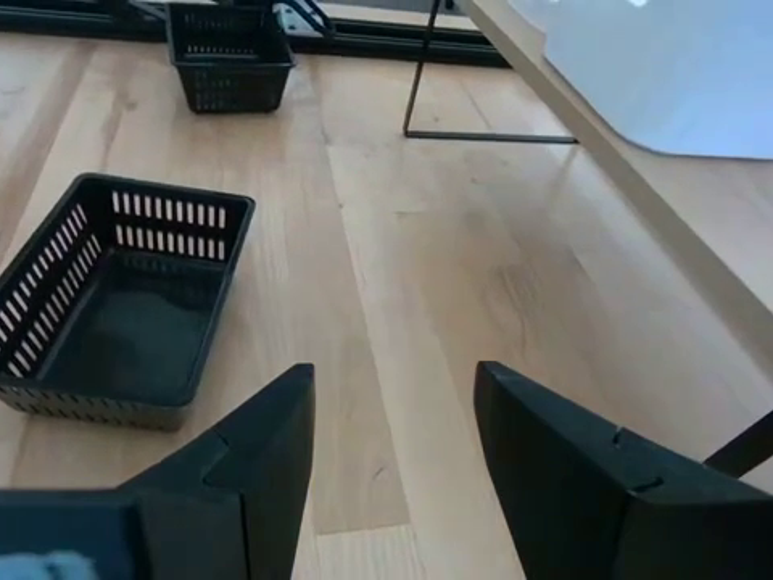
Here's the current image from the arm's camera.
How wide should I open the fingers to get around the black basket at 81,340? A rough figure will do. 0.11 m
